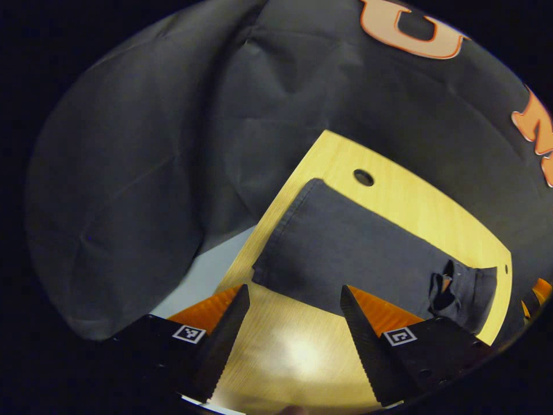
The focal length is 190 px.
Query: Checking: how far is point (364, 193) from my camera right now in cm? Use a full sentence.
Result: In this image, the depth of point (364, 193) is roughly 34.8 centimeters.
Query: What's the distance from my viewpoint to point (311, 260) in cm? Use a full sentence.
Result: Seen from the camera, point (311, 260) lies at a depth of 23.3 centimeters.
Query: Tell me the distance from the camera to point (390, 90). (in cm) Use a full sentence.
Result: Point (390, 90) lies at roughly 32.4 centimeters from the camera.
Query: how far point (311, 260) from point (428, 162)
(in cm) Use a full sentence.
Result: The 3D distance between point (311, 260) and point (428, 162) comes to 49.8 centimeters.
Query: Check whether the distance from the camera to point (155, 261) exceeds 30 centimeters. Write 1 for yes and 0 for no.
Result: 1
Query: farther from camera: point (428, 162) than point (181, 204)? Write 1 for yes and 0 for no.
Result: 0
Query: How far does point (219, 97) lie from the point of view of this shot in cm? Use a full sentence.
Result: The depth at point (219, 97) is 44.2 centimeters.
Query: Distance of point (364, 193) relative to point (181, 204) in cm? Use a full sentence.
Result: The direct distance between point (181, 204) and point (364, 193) works out to 56.0 centimeters.
